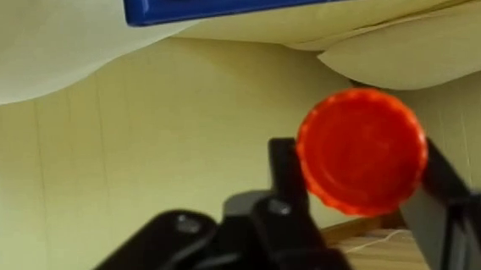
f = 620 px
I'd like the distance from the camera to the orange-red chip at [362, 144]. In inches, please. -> Looks like 5.9 inches.
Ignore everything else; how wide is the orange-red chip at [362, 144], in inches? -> 1.2 inches
